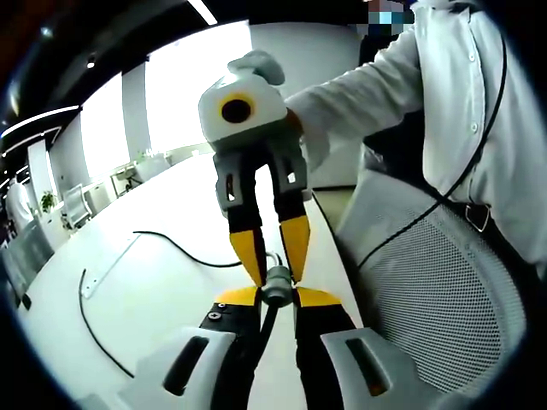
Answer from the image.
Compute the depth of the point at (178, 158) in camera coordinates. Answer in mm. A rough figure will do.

2428mm

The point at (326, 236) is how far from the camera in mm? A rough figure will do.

404mm

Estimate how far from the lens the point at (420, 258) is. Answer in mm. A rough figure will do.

168mm

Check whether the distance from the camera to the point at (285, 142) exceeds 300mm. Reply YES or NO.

NO

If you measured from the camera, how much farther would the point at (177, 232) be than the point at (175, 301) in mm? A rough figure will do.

212mm

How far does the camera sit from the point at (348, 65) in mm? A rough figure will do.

1646mm

